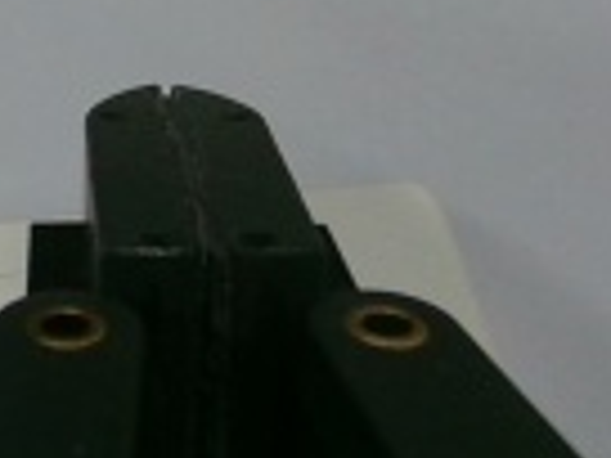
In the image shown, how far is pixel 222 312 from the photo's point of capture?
0.077 meters

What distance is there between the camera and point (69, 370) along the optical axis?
0.217ft

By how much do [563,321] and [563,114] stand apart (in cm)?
3.9

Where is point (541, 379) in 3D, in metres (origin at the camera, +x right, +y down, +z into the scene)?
(0.030, 0.019, 0.144)

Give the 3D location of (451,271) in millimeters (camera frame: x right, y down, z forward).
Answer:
(14, 4, 109)

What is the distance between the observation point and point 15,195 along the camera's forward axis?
0.152 meters

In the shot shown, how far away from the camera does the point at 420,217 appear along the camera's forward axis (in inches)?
4.96

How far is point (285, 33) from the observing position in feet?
0.580

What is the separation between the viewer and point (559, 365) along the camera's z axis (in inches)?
5.73

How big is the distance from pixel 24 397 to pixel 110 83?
0.112 meters

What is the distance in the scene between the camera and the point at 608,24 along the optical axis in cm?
18.4

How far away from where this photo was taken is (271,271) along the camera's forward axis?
0.077m

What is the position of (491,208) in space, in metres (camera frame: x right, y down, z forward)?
(0.027, -0.004, 0.159)

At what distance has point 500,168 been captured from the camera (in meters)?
0.164

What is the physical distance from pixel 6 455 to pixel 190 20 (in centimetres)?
13.1
